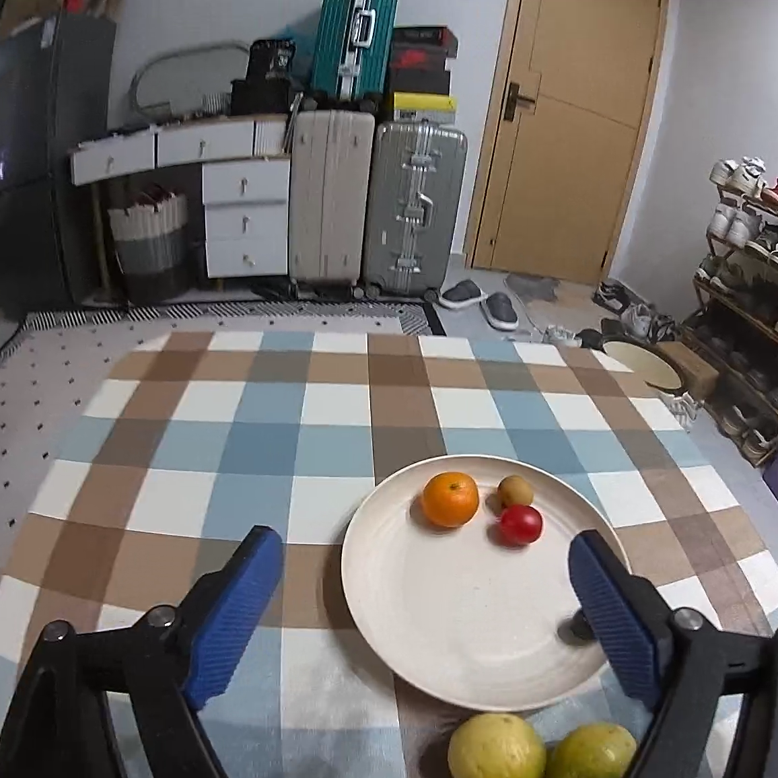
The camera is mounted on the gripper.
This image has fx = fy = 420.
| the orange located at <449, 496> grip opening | 4.0 cm |
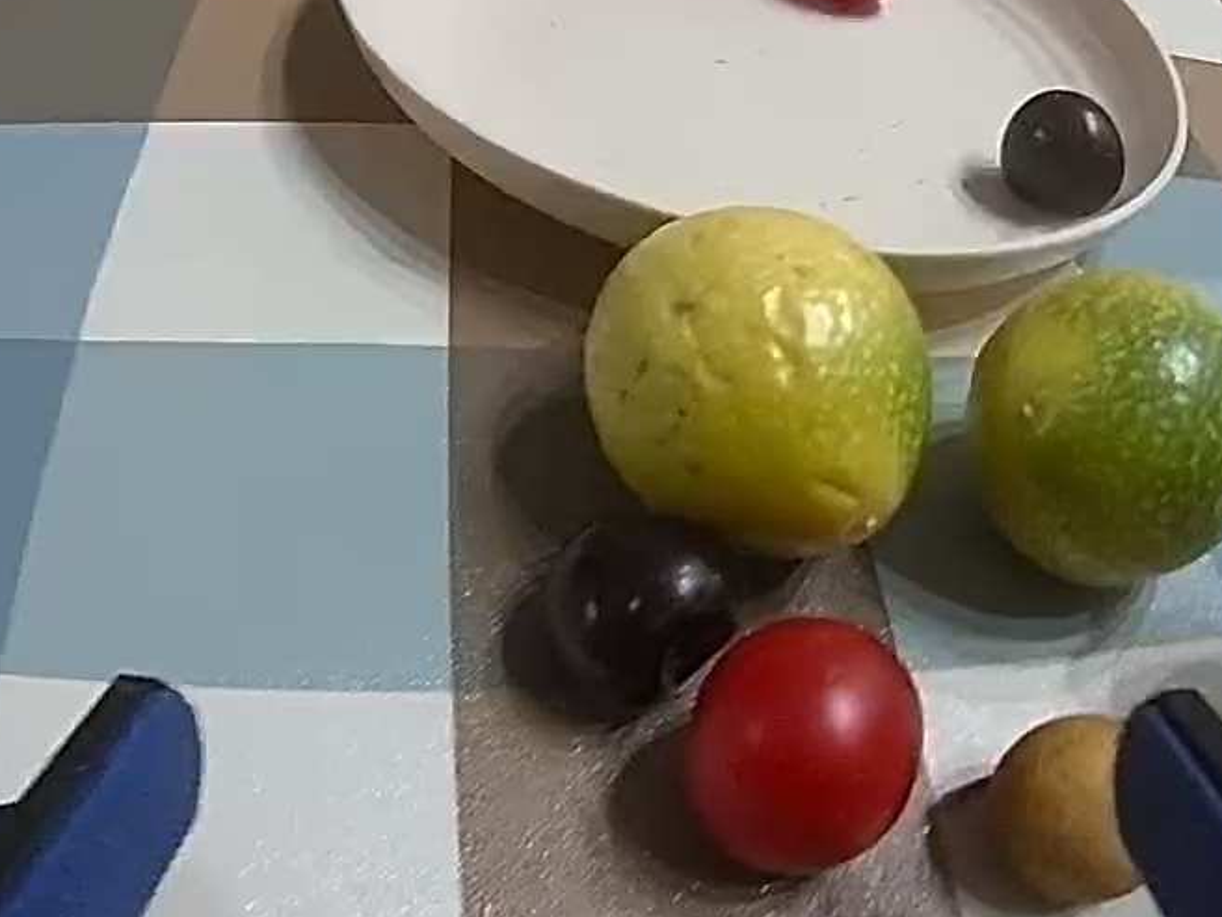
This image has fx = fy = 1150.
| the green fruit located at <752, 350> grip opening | 4.8 cm |
